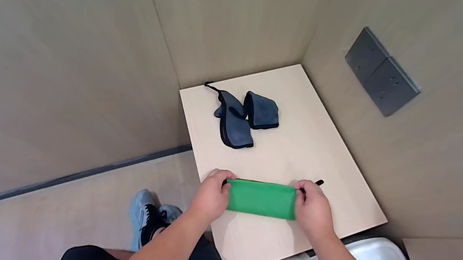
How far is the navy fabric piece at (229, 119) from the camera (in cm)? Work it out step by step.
Endpoints: (210, 82), (231, 148)
Real size ≈ 19.2 cm
Apparent size = √((231 − 210)² + (148 − 82)²) = 69 px
Focal length ≈ 220 px
Depth = focal length × real size ÷ apparent size = 220 × 19.2 ÷ 69 = 61.2 cm
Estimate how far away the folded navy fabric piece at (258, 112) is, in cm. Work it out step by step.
Endpoints: (253, 92), (253, 129)
Real size ≈ 10.2 cm
Apparent size = 129 − 92 = 37 px
Depth = focal length × real size ÷ apparent size = 220 × 10.2 ÷ 37 = 60.6 cm
